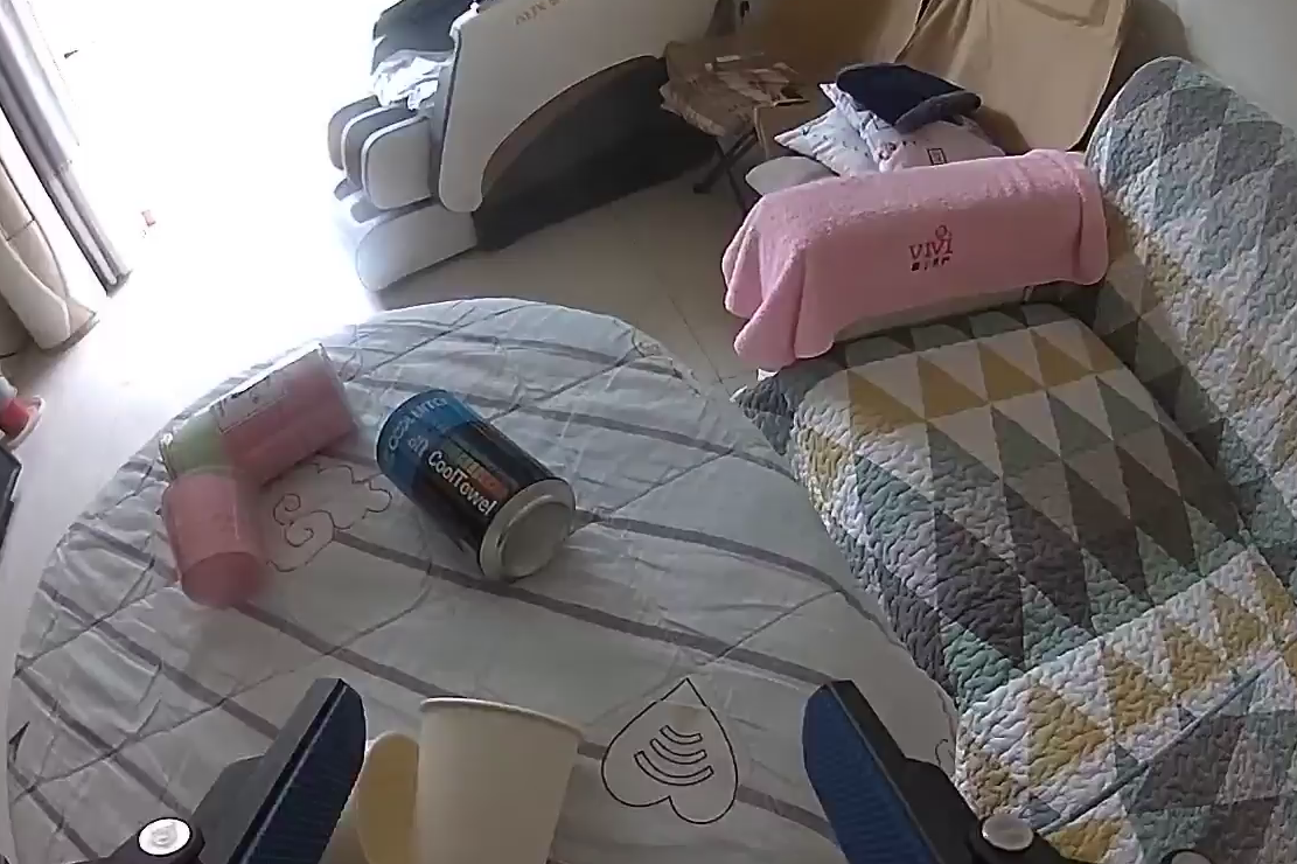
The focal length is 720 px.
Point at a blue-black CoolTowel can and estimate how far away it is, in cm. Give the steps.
Pixel: (447, 458)
Endpoints: (402, 405), (552, 555)
Apparent span = sqrt((552 - 402)**2 + (555 - 405)**2) = 212 px
True span ~ 12.3 cm
Distance = focal length * true span / apparent span = 720 * 12.3 / 212 = 41.8 cm
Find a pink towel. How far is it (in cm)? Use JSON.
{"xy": [823, 257], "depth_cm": 82.6}
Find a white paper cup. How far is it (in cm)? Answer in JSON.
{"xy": [492, 764], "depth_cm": 27.7}
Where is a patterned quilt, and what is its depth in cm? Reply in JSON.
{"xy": [1199, 525], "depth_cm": 69.2}
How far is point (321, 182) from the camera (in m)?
2.419
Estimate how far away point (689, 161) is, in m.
2.016
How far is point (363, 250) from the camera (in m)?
1.777
